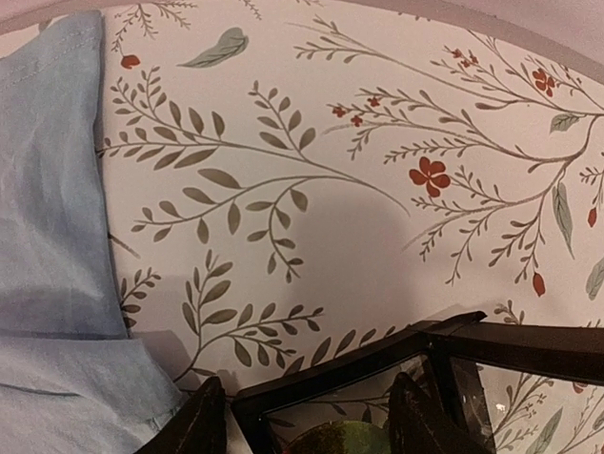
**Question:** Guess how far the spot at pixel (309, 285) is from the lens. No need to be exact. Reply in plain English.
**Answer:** Along the camera's viewing axis, the spot at pixel (309, 285) is 102 millimeters out.

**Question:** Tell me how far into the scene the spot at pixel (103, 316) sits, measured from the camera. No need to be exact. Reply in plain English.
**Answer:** The spot at pixel (103, 316) has a depth from the camera of 93 millimeters.

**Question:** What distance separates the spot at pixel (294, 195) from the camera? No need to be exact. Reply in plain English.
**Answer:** From the lens, the spot at pixel (294, 195) is about 105 millimeters away.

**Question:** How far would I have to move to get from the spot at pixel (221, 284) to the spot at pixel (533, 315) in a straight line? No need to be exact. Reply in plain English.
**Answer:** The 3D distance between the spot at pixel (221, 284) and the spot at pixel (533, 315) comes to 121 millimeters.

